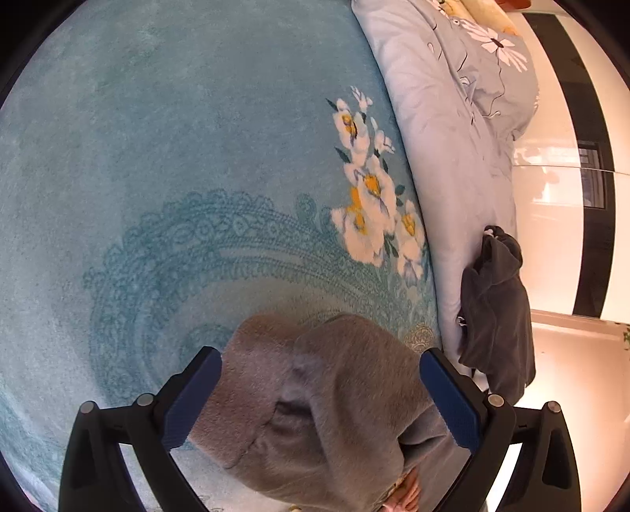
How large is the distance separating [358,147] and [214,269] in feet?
0.569

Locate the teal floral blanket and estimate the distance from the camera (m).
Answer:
[177, 158], 0.111 m

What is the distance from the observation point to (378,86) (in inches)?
8.79

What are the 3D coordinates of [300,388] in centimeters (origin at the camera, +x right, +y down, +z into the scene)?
(-1.0, 6.1, 12.1)

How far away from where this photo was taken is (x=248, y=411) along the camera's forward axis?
0.386 feet

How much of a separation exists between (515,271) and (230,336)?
408 millimetres

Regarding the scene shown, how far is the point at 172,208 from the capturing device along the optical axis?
0.373ft

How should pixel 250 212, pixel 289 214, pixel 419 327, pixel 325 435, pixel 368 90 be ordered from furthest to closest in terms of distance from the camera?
pixel 419 327
pixel 368 90
pixel 289 214
pixel 250 212
pixel 325 435

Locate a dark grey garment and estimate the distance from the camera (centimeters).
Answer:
[496, 311], 29.3 centimeters

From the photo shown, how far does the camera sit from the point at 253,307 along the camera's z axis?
15.2 cm

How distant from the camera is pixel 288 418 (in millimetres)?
122

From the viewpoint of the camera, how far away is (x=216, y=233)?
13.3 cm

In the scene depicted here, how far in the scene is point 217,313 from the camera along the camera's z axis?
13.6 centimetres

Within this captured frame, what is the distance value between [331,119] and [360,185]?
0.068 metres

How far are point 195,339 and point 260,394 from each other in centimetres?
5.0

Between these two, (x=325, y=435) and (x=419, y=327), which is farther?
(x=419, y=327)

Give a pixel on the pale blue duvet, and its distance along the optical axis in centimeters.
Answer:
[445,166], 24.7 centimeters

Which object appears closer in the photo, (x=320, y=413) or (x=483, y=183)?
(x=320, y=413)

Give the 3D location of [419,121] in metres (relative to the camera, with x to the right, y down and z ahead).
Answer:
(0.119, -0.183, 0.224)

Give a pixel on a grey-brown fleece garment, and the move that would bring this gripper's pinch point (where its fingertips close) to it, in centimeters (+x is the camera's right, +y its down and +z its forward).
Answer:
[331, 410], offset (0.7, 3.5, -1.8)

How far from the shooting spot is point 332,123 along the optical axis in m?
0.185
